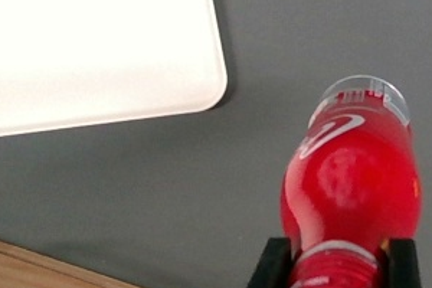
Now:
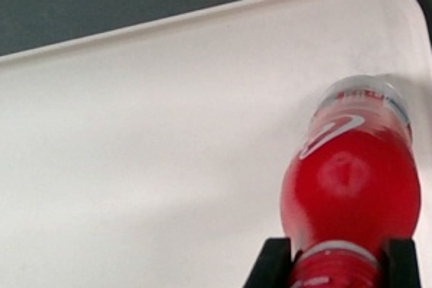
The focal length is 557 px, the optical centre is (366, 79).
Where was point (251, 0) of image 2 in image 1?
out of view
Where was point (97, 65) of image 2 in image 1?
out of view
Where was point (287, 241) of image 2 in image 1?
on the gripper
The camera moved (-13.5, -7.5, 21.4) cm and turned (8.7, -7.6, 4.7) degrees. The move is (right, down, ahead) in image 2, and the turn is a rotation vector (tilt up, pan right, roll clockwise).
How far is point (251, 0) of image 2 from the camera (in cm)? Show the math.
Match in image 1: out of view, so can't triangulate
Depth ≈ 31.7 cm
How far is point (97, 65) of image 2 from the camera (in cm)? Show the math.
Match in image 1: out of view, so can't triangulate
Depth ≈ 33.0 cm
